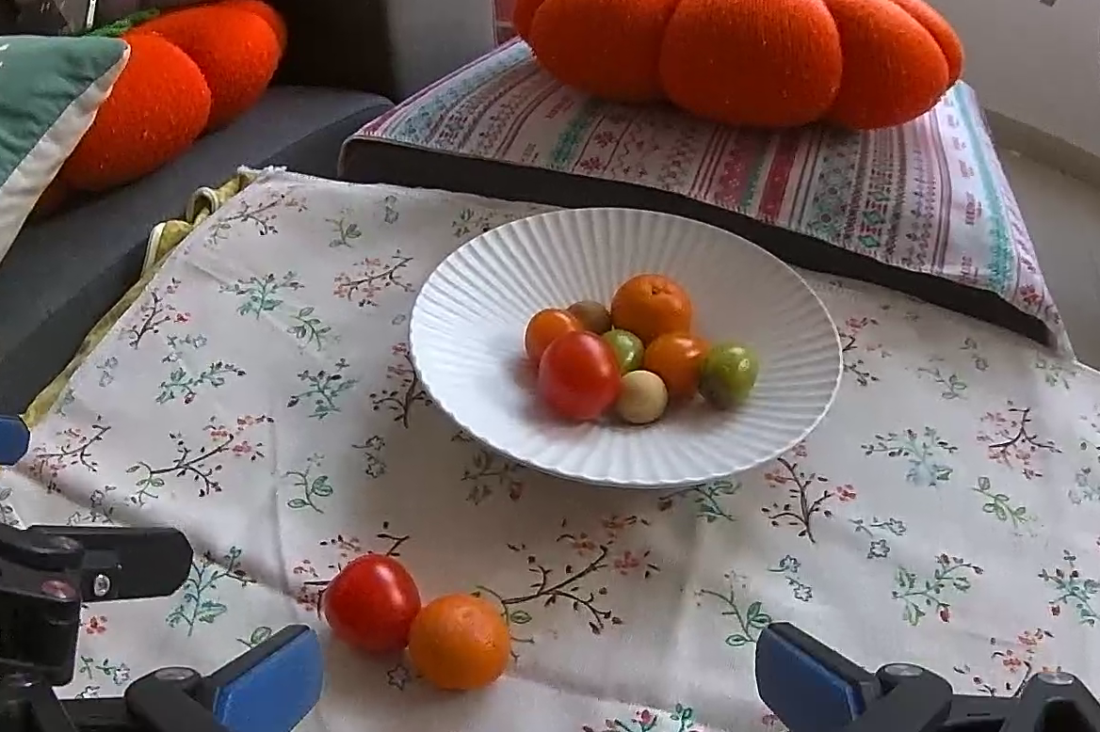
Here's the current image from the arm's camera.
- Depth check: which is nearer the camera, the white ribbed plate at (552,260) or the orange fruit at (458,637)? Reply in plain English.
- In the depth comparison of the white ribbed plate at (552,260) and the orange fruit at (458,637), the closer one is the orange fruit.
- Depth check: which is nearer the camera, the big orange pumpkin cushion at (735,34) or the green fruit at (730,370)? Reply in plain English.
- In the depth comparison of the big orange pumpkin cushion at (735,34) and the green fruit at (730,370), the closer one is the green fruit.
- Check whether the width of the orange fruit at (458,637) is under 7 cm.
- yes
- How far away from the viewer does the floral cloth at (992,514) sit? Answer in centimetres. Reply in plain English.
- Along the camera's viewing axis, the floral cloth at (992,514) is 30.1 cm out.
